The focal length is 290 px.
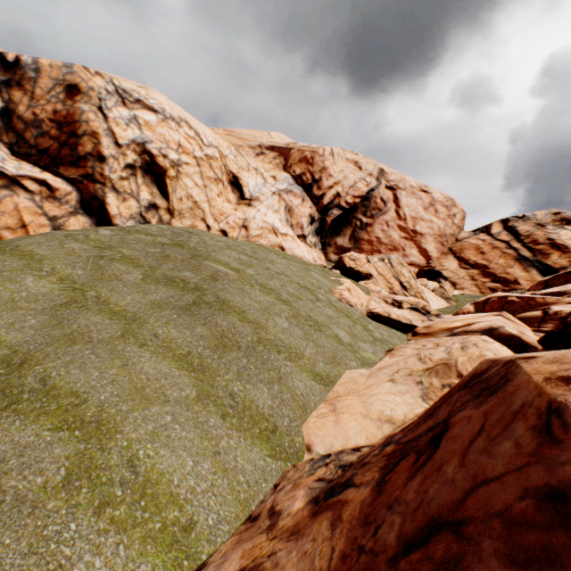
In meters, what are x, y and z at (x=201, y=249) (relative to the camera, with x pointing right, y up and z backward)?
(-4.85, 2.08, -16.44)

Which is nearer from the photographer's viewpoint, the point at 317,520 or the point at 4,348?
the point at 317,520

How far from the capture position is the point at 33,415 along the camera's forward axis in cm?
555

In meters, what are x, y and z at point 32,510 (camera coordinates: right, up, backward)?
(-3.62, -3.23, -4.09)

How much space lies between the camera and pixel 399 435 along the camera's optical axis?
13.9ft

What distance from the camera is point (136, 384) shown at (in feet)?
22.7

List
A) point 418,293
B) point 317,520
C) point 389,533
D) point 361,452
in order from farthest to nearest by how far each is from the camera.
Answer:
1. point 418,293
2. point 361,452
3. point 317,520
4. point 389,533

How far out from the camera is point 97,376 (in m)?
6.85

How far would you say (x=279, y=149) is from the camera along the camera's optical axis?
3709cm

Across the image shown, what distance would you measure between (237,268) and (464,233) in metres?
38.6

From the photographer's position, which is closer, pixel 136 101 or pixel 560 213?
pixel 136 101

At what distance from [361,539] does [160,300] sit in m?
10.3

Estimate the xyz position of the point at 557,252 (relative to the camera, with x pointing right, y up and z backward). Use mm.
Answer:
(30316, 3734, -31859)

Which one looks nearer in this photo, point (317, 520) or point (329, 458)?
point (317, 520)

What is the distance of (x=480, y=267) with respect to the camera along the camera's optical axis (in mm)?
35000

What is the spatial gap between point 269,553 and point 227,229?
81.0 feet

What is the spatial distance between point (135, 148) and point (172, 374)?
18606 mm

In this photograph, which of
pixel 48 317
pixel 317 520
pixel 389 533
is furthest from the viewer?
pixel 48 317

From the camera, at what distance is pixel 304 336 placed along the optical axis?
452 inches

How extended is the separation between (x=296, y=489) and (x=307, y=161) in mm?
34800

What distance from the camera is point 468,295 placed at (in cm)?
3219

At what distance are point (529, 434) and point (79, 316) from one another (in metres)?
10.9

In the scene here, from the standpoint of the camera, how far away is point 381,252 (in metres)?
37.9
